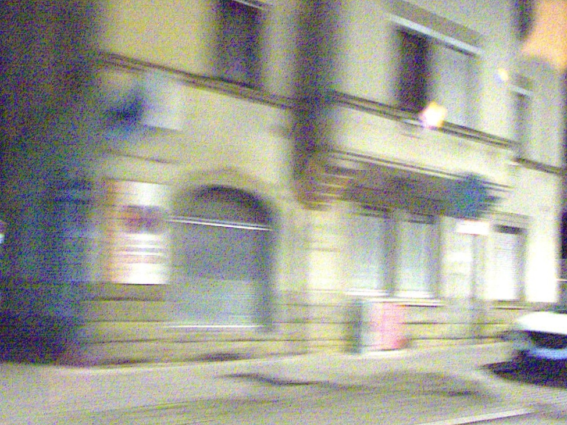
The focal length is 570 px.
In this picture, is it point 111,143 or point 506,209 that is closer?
point 111,143

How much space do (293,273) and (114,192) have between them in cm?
362

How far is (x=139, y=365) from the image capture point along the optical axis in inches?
324

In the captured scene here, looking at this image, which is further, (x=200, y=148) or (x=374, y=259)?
(x=374, y=259)

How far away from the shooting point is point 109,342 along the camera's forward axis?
8.19 metres

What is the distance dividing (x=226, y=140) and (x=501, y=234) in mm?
8078

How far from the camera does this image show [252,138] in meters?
10.1

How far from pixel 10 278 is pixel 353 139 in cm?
849

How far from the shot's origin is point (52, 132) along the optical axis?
1082 cm

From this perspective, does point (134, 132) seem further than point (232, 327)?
No

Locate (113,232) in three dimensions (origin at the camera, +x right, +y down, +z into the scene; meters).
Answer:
(-2.54, 0.27, 8.37)

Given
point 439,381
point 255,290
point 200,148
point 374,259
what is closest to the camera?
point 439,381

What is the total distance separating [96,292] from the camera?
318 inches

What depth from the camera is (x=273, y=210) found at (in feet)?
33.9

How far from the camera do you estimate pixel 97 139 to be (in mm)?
8441

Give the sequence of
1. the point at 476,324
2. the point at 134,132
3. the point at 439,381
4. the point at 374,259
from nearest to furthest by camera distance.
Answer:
1. the point at 134,132
2. the point at 439,381
3. the point at 374,259
4. the point at 476,324

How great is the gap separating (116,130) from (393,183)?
232 inches

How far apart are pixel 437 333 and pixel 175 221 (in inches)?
255

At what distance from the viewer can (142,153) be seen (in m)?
8.76

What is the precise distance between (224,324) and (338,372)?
87.5 inches

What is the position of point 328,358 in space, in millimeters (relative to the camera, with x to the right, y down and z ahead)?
(770, 2406, 9795)

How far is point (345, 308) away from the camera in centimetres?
1101

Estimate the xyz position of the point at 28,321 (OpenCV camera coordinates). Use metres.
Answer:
(-5.26, 2.13, 11.18)
